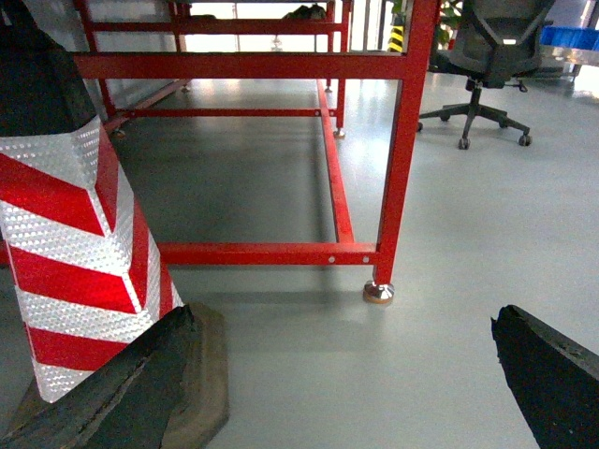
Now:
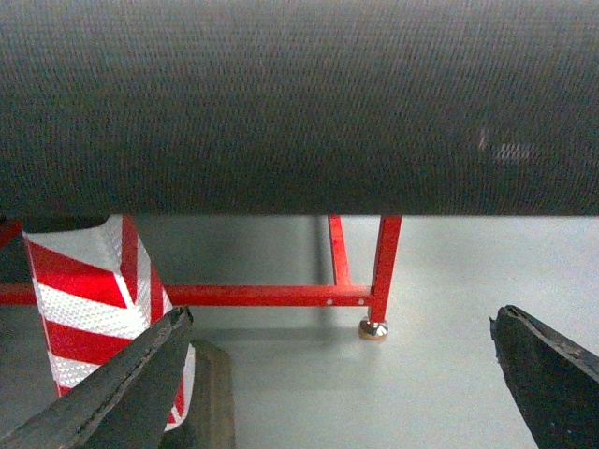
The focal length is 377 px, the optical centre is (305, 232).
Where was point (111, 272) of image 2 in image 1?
[85, 190]
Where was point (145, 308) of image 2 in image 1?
[126, 241]
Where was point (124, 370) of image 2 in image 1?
on the gripper
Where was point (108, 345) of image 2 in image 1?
[83, 280]
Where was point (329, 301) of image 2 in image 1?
[332, 259]
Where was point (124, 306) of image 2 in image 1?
[101, 233]
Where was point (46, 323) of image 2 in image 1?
[10, 249]
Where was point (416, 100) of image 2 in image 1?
out of view
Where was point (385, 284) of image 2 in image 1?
[391, 243]
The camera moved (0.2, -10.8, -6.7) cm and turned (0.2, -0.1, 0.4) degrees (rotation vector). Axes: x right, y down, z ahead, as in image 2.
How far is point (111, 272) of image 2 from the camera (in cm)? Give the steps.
Same point in image 1: (85, 190)
Lens distortion: small
Corrected for the turn = (85, 190) rotated by (-0.2, 0.1, -0.4) degrees = (86, 193)
Disparity in y = 193 - 272 = -79 px
Pixels from centre = 193 - 232 = -39 px
Depth = (focal length × move down - pixels from centre × move ahead) / disparity = (377 × (-10.8) - (-39) × (-6.7)) / (-79) = (-4071.6 - 261.3) / (-79) = -4332.9 / (-79) = 54.8 cm
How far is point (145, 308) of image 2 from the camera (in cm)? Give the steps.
Same point in image 1: (126, 241)
Lens distortion: small
Corrected for the turn = (126, 241) rotated by (-0.2, 0.1, -0.4) degrees = (127, 244)
Disparity in y = 244 - 308 = -64 px
Pixels from centre = 244 - 232 = 12 px
Depth = (focal length × move down - pixels from centre × move ahead) / disparity = (377 × (-10.8) - 12 × (-6.7)) / (-64) = (-4071.6 - (-80.4)) / (-64) = -3991.2 / (-64) = 62.4 cm
